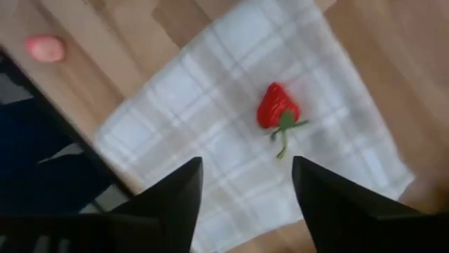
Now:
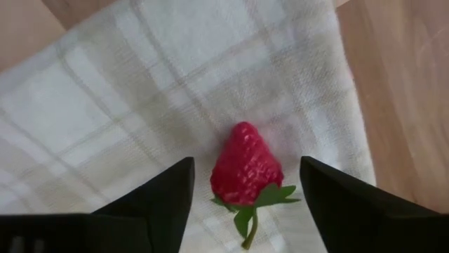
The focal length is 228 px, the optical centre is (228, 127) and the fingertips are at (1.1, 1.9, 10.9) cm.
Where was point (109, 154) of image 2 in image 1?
[202, 112]
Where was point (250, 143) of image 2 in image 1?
[276, 93]
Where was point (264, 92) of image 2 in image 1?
[283, 62]
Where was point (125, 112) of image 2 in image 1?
[209, 87]
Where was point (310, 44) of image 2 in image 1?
[305, 30]
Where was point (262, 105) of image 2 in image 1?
[284, 70]
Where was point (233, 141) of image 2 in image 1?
[268, 94]
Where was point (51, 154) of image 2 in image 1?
[174, 114]
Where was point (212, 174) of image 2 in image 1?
[256, 116]
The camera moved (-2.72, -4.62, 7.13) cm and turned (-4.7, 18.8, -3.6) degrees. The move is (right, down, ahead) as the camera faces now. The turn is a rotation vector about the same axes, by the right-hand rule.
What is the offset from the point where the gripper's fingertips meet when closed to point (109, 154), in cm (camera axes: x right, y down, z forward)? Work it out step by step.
Same point in image 1: (202, 112)
Lens distortion: small
Without the rotation = (202, 112) rotated by (4.7, -18.8, 3.6) degrees = (121, 86)
Shift in y = 86 − 154 = -68 px
Pixels from centre = 86 − 127 = -41 px
Depth = (focal length × move down − pixels from centre × move ahead) ÷ shift = (228 × (-4.62) − (-41) × 7.13) ÷ (-68) = (-1053.36 − (-292.33)) ÷ (-68) = -761.03 ÷ (-68) = 11.2 cm
Right of the camera = (x − centre x) × depth ÷ focal length = (109 − 228) × 11.2 ÷ 228 = -5.8 cm
Down from the camera = (y − centre y) × depth ÷ focal length = (154 − 127) × 11.2 ÷ 228 = 1.3 cm
Offset = (right, down, depth) − fingertips = (-5.8, 1.3, 11.2) − (1.1, 1.9, 10.9) = (-6.9, -0.6, 0.3) cm
Between the fingers? no
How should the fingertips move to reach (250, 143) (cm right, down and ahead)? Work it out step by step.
Same point in image 1: (276, 93)
Lens distortion: small
Without the rotation = (276, 93) rotated by (4.7, -18.8, 3.6) degrees = (203, 75)
Shift in y = 75 − 143 = -68 px
Pixels from centre = 75 − 127 = -52 px
Depth = (focal length × move down − pixels from centre × move ahead) ÷ shift = (228 × (-4.62) − (-52) × 7.13) ÷ (-68) = (-1053.36 − (-370.76)) ÷ (-68) = -682.6 ÷ (-68) = 10.0 cm
Right of the camera = (x − centre x) × depth ÷ focal length = (250 − 228) × 10.0 ÷ 228 = 1.0 cm
Down from the camera = (y − centre y) × depth ÷ focal length = (143 − 127) × 10.0 ÷ 228 = 0.7 cm
Offset = (right, down, depth) − fingertips = (1.0, 0.7, 10.0) − (1.1, 1.9, 10.9) = (-0.1, -1.2, -0.9) cm
Between the fingers? maybe
